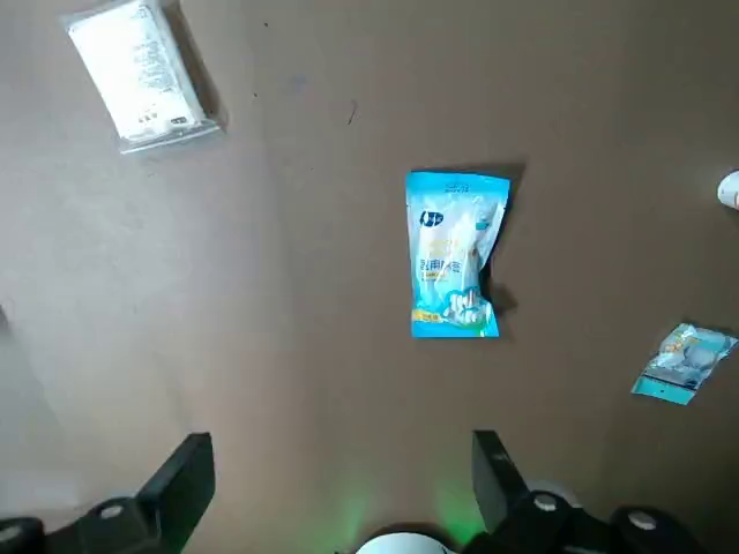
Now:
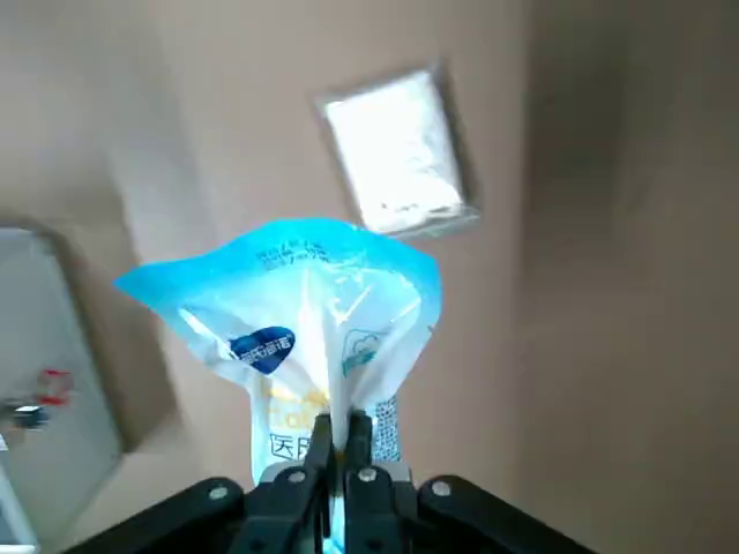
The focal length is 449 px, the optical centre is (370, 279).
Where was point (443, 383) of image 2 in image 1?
[224, 279]
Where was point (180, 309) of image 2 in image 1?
out of view
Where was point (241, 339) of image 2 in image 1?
out of view
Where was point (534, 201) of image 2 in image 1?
[267, 114]
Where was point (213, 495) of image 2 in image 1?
on the gripper
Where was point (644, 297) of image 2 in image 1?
[374, 199]
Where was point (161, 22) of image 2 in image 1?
out of view
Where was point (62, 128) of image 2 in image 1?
out of view
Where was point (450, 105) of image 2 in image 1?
[181, 27]
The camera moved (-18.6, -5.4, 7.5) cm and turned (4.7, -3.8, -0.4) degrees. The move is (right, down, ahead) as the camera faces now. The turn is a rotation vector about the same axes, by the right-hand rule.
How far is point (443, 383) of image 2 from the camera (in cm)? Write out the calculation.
In image 1: (224, 279)
Lens distortion: small
Without the rotation = (224, 279) rotated by (-4.7, 3.8, 0.4) degrees = (256, 315)
Parallax in x = 256 - 443 = -187 px
Pixels from centre = 256 - 370 = -114 px
Depth = (focal length * move right - pixels from centre * move ahead) / parallax = (449 * (-18.6) - (-114) * 7.5) / (-187) = (-8351.4 - (-855)) / (-187) = -7496.4 / (-187) = 40.1 cm
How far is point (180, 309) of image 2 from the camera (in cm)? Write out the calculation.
In image 1: out of view, so can't triangulate
Depth ~ 14.6 cm
